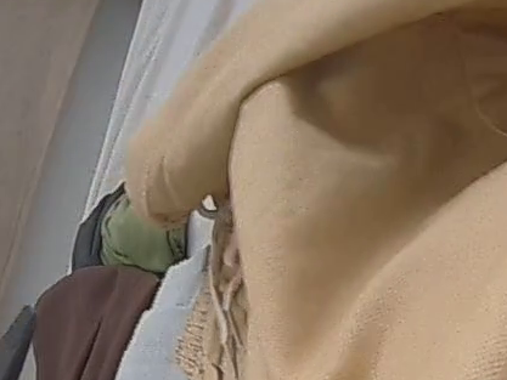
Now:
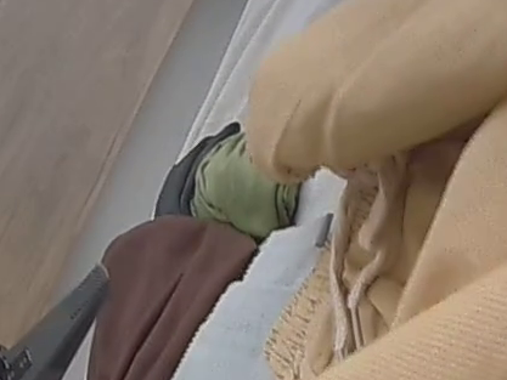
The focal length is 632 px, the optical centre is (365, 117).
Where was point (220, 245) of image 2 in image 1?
[130, 285]
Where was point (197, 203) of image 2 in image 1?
[106, 253]
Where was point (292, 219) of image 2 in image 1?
[184, 253]
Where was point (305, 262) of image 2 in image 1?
[196, 285]
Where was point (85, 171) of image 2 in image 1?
out of view
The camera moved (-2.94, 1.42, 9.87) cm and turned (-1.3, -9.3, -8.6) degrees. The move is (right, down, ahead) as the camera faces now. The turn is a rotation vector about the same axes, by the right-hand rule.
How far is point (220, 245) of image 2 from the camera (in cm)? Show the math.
In image 1: (130, 285)
Lens distortion: too large to triangulate
Depth by eye ≈ 39.7 cm
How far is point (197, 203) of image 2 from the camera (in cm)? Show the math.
In image 1: (106, 253)
Lens distortion: too large to triangulate
Depth by eye ≈ 45.6 cm
